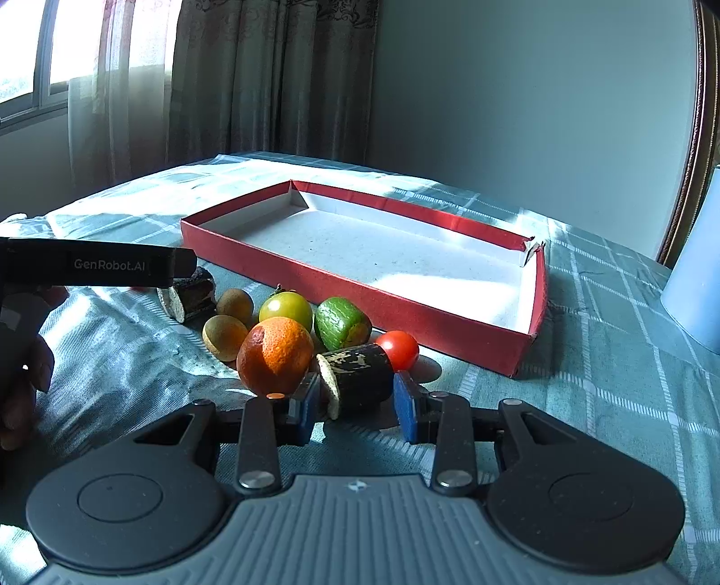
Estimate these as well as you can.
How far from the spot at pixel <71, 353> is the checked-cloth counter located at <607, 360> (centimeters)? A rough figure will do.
Around 40 centimeters.
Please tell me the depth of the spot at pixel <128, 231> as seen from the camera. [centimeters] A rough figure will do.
Around 34 centimeters.
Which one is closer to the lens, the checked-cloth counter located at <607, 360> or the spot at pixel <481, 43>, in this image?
The checked-cloth counter located at <607, 360>.
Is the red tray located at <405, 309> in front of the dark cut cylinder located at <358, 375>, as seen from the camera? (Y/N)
N.
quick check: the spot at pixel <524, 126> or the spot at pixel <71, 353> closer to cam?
The spot at pixel <71, 353>.
